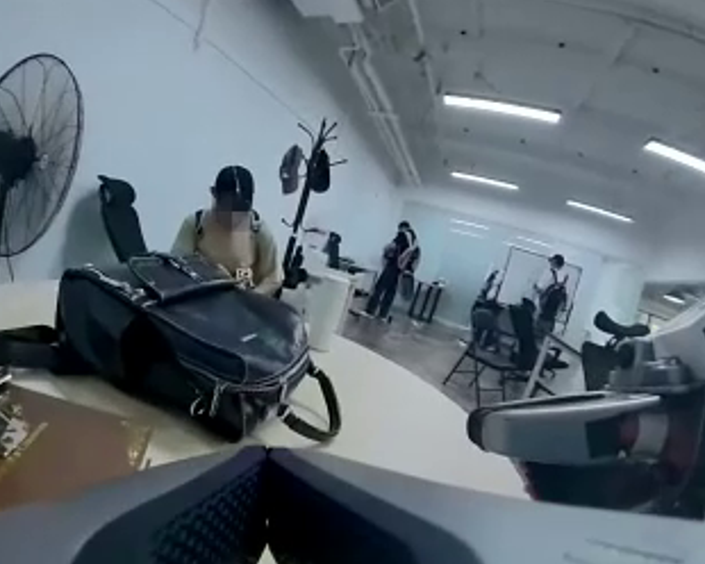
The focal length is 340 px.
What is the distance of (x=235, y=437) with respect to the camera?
0.333 m

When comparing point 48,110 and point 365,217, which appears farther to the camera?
point 365,217

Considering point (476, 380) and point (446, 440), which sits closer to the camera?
point (446, 440)

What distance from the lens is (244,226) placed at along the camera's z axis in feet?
5.056

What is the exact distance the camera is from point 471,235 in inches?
213.33

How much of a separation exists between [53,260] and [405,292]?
15.156 feet

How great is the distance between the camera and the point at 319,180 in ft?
6.812

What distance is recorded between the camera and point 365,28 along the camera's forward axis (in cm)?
278.3

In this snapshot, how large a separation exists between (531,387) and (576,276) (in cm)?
231.1

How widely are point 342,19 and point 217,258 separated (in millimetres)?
2315

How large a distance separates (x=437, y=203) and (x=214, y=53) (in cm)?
436.9

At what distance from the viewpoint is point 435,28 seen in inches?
130.01

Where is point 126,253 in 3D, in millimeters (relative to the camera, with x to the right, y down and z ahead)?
(-1031, -139, 1350)

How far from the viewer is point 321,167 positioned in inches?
81.38

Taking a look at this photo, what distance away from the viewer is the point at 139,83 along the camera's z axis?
1475 mm

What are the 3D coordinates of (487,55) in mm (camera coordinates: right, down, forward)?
(1609, -2467, 3483)

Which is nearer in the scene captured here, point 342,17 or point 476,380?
point 342,17
